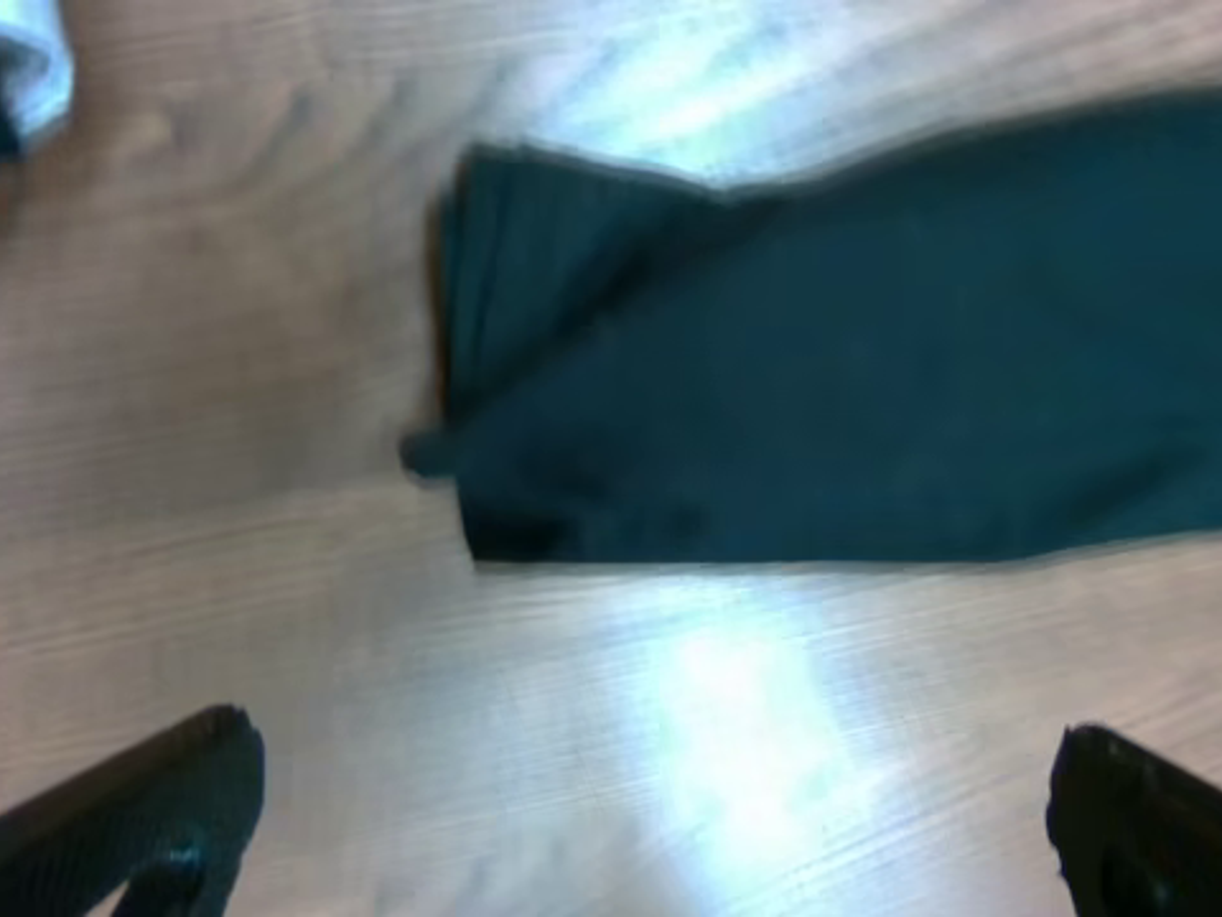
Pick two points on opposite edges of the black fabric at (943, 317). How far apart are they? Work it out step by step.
Real size ≈ 14.9 cm
Endpoints: (929, 148), (963, 559)
Size in the image = √((963 - 929)² + (559 - 148)²) = 412 px
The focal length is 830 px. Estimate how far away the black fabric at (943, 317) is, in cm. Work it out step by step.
Depth = focal length × real size / size in the image = 830 × 14.9 / 412 = 30.0 cm
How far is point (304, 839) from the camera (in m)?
0.307
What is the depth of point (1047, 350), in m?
0.286
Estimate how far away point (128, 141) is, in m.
0.235
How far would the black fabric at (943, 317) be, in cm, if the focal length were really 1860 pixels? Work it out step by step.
Depth = focal length × real size / size in the image = 1860 × 14.9 / 412 = 67.3 cm
